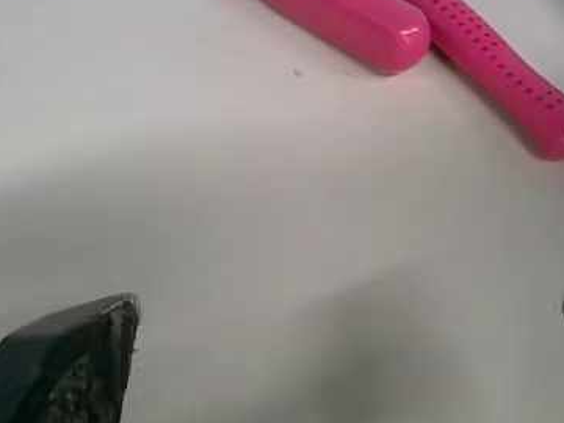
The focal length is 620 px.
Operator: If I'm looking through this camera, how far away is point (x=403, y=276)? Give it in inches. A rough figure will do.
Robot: 6 inches
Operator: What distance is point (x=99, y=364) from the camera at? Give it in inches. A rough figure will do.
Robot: 3 inches
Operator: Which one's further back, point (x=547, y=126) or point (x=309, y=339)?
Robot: point (x=547, y=126)
